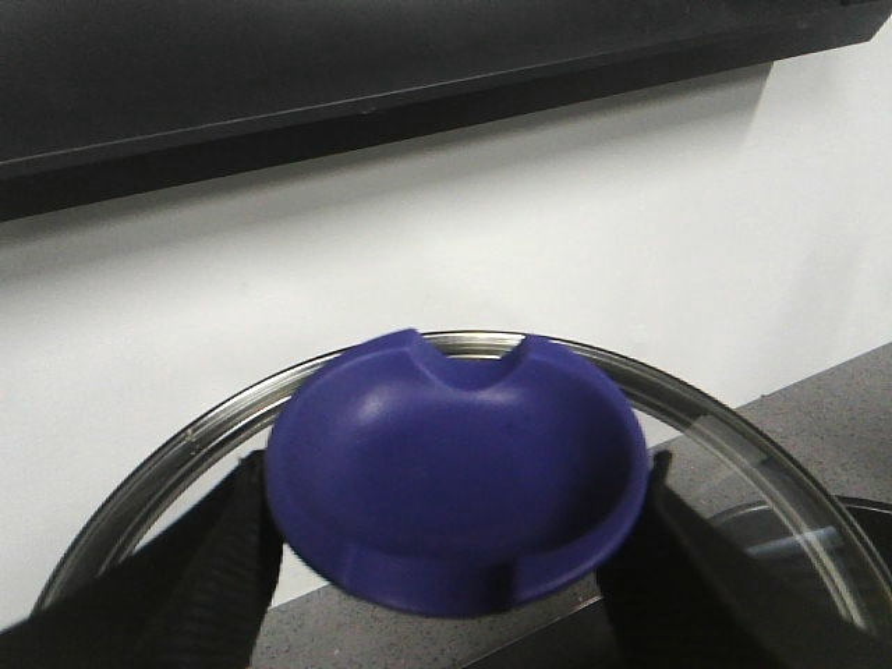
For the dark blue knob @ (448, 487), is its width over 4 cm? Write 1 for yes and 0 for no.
1

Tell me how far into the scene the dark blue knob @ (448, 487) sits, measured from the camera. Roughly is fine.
The camera sees the dark blue knob @ (448, 487) at a depth of 10 cm.

